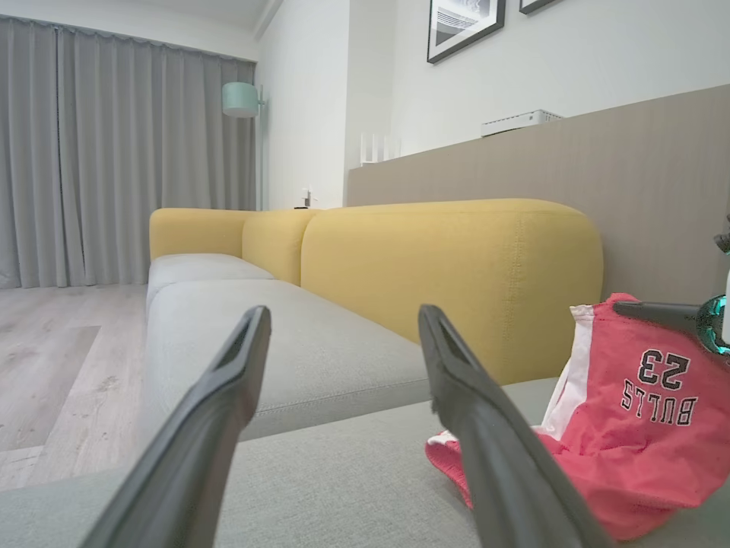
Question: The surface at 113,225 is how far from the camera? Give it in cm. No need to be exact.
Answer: around 303 centimeters

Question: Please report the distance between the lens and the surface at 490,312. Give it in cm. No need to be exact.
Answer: around 75 centimeters

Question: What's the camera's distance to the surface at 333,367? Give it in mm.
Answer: around 653 millimeters

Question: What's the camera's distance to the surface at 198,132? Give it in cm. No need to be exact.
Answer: around 329 centimeters

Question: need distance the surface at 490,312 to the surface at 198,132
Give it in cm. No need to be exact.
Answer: around 337 centimeters

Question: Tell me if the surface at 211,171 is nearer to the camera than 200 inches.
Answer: yes

